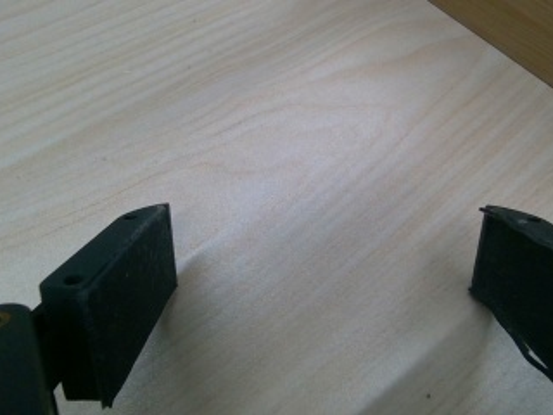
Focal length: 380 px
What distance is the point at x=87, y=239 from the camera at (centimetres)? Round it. 12 centimetres.
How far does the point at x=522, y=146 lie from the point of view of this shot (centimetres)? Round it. 13 centimetres.
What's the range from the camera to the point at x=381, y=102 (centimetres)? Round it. 14 centimetres.
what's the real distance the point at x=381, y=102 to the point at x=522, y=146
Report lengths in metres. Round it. 0.05 metres.
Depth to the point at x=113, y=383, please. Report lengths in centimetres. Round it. 6 centimetres.
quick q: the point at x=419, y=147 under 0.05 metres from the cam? No.
